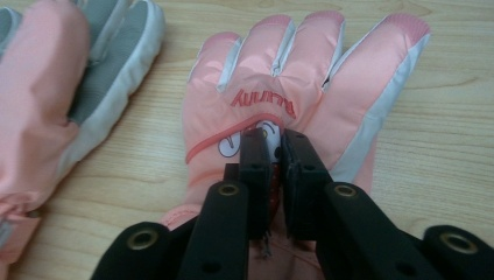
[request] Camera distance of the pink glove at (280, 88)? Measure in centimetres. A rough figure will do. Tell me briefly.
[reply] The distance between the lens and the pink glove at (280, 88) is 12 centimetres.
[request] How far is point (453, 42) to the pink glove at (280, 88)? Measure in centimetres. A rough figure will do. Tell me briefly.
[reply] The pink glove at (280, 88) lies at a distance from point (453, 42) of about 15 centimetres.
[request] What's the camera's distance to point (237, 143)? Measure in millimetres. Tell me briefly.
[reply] Point (237, 143) lies at roughly 110 millimetres from the camera.
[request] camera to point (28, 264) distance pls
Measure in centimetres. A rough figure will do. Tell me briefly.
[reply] Relative to the camera, point (28, 264) sits at a depth of 12 centimetres.
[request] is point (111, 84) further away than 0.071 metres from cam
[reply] Yes.
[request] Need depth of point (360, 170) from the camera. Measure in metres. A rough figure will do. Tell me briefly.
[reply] The z-distance from the camera to point (360, 170) is 0.12 metres.
